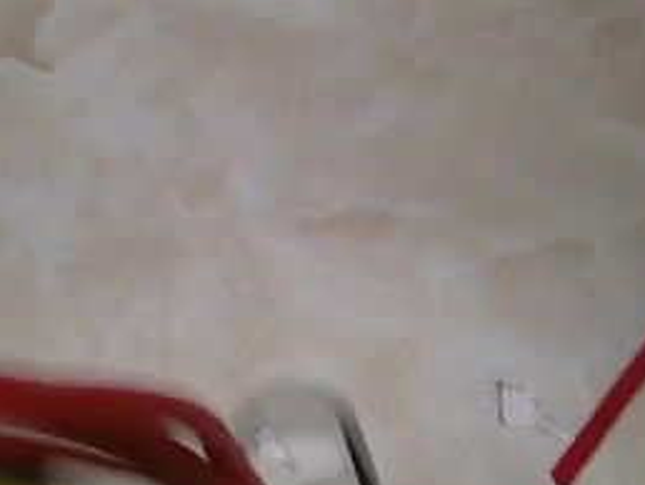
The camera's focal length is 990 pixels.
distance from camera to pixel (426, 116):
18.6 cm
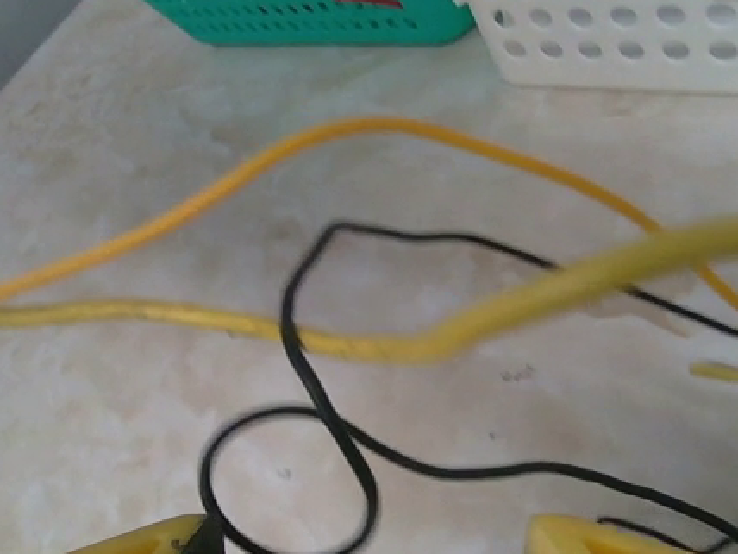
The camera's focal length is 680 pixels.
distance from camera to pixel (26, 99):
50.1 cm
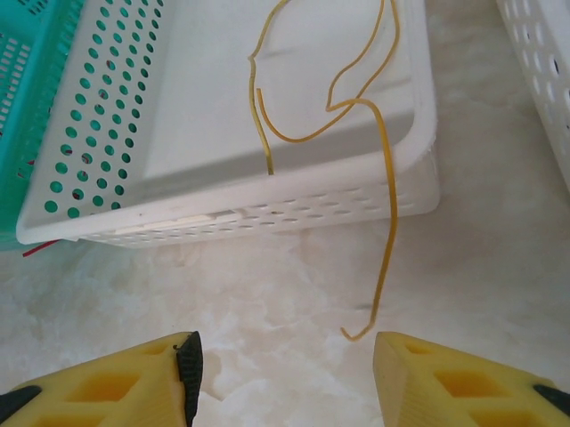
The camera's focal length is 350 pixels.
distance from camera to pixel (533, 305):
14.4 cm
